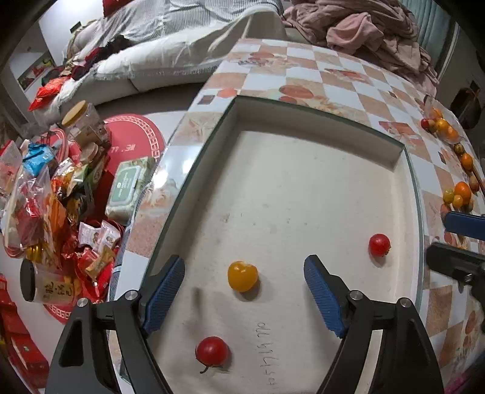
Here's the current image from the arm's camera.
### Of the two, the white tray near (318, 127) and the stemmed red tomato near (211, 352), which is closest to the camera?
The stemmed red tomato

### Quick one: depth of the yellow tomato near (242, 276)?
0.119 m

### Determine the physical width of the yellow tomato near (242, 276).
0.021 m

